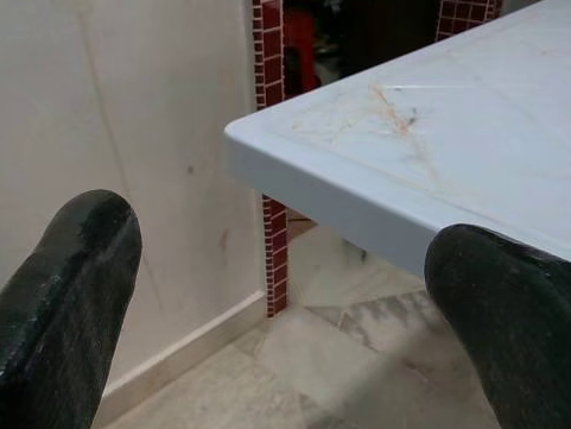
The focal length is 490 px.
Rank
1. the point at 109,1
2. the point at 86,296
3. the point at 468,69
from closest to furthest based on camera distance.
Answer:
the point at 86,296, the point at 468,69, the point at 109,1

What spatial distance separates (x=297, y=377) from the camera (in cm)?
104.1

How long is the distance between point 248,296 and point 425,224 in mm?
867

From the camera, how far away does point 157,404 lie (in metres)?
0.988

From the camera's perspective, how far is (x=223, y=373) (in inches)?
41.40

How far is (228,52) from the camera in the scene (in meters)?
0.833

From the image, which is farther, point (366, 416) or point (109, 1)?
point (366, 416)

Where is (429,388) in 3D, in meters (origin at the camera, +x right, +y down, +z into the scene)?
(0.295, 0.357, 1.017)

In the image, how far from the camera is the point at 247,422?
0.955m

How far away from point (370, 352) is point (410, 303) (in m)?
0.192

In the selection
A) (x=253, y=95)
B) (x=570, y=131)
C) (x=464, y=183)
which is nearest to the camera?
(x=464, y=183)

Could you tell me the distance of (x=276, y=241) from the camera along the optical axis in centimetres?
107.8

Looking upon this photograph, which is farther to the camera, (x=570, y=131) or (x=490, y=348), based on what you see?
(x=570, y=131)

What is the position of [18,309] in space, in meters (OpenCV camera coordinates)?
(-0.034, 0.012, 0.060)

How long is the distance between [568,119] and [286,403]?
776 mm

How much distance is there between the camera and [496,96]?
461 mm

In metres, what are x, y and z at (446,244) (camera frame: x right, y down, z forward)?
(0.034, 0.006, 0.103)

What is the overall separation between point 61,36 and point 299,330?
81.0 centimetres

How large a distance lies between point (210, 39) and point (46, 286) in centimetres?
80.3

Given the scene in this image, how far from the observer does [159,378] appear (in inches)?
39.41

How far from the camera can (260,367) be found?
106.3 centimetres

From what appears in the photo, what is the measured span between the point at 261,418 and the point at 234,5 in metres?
0.779

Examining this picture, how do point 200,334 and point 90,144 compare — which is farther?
point 200,334
